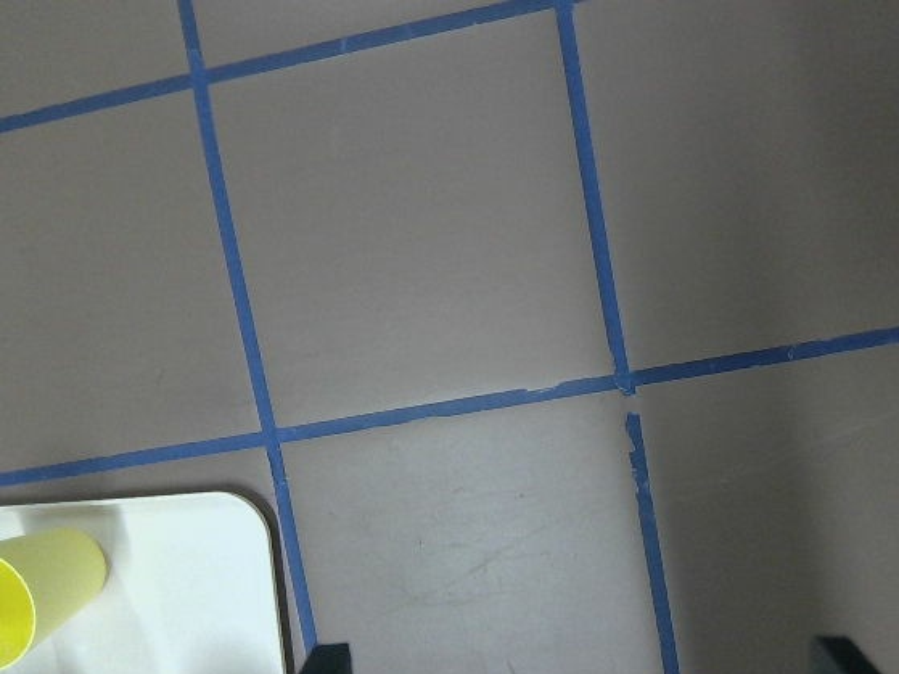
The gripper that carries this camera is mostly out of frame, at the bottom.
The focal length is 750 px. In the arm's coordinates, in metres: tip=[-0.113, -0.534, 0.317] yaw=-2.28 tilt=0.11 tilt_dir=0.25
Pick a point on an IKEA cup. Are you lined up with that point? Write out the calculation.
IKEA cup: pixel (52, 570)
Spot straight below the gripper: (589, 452)
Error right in the picture ≈ -0.340 m
Error up in the picture ≈ -0.066 m
Picture right, in the arm's axes = (cos(yaw), sin(yaw)) = (cos(-2.28), sin(-2.28)) = (-0.651, -0.759)
Picture up, in the arm's axes = (-sin(yaw), cos(yaw)) = (0.759, -0.651)
Move = error right × picture right + error up × picture up = -0.340 × (-0.651, -0.759) + (-0.066) × (0.759, -0.651) = (0.171, 0.301) m
Target = tip + move = (-0.113, -0.534) + (0.171, 0.301) = (0.058, -0.233) m
Distance to move = √(0.171² + 0.301²) = 0.346 m
Lined up (within 0.02 m)? 0.346 ≥ 0.02, so no
